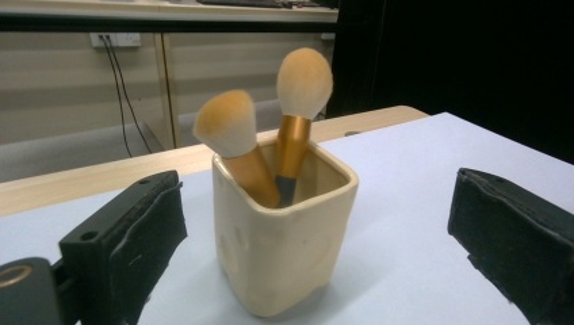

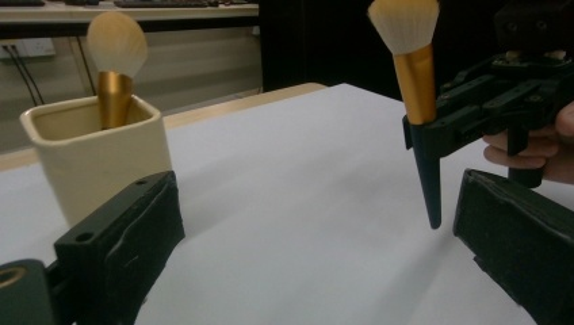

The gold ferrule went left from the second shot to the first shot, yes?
Yes.
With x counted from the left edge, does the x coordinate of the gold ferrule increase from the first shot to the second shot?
Yes.
